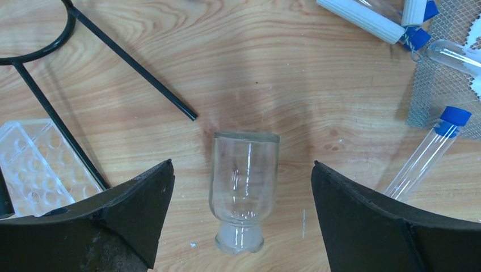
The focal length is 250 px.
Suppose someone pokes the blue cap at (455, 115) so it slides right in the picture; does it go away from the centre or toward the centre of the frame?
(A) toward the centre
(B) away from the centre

(B) away from the centre

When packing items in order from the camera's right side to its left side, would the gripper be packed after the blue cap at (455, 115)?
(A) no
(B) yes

(B) yes

